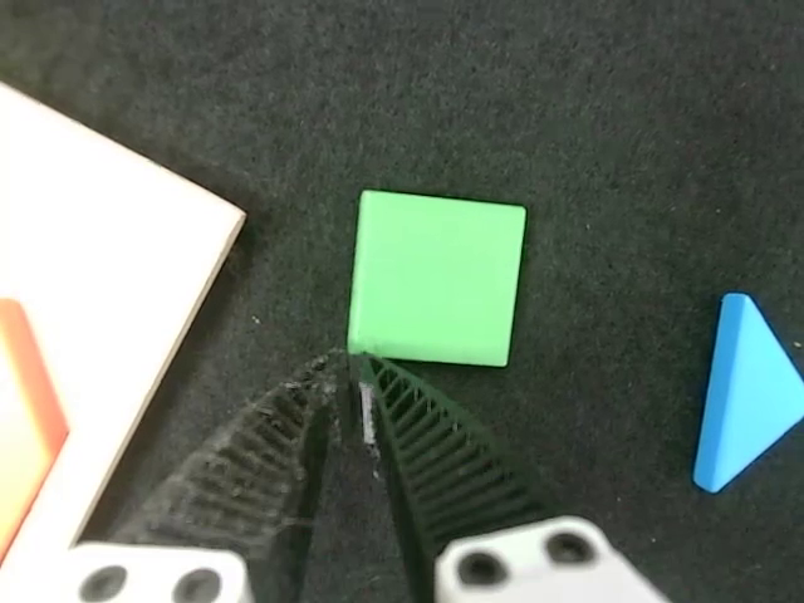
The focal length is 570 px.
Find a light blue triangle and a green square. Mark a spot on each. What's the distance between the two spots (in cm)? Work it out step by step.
Light blue triangle: at (741, 396), depth ≈ 13.6 cm
Green square: at (439, 278), depth ≈ 12.6 cm
Offset across the image ≈ 7.8 cm
Depth offset = 13.6 - 12.6 = 1.0 cm
Total distance = √(offset across the image² + depth offset²) = √(7.8² + 1.0²) = 7.9 cm
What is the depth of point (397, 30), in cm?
12.6
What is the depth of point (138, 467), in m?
0.132
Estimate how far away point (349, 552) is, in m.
0.140
